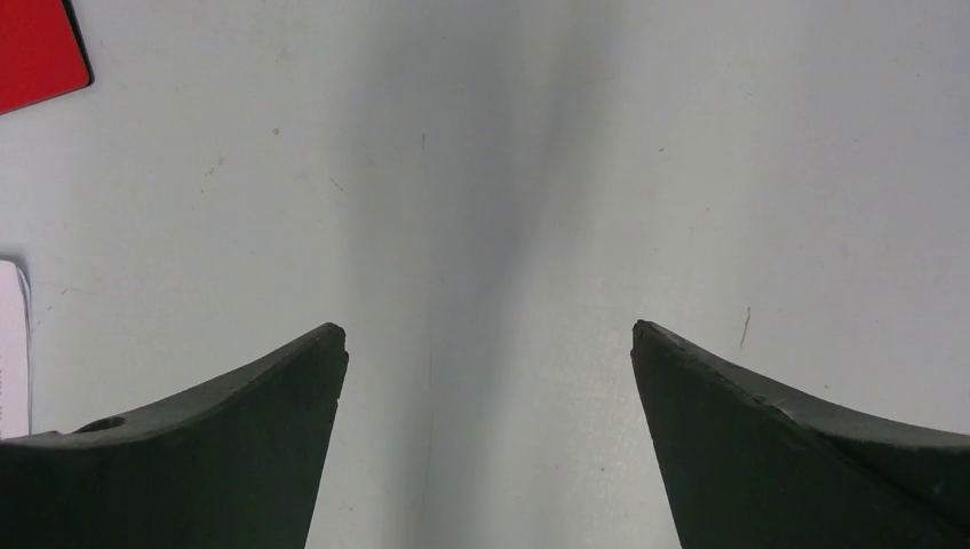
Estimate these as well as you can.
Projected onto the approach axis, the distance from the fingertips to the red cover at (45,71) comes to 26 cm.
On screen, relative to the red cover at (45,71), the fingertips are lower.
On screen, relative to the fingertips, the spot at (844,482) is lower.
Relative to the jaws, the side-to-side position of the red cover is 32 cm to the left.
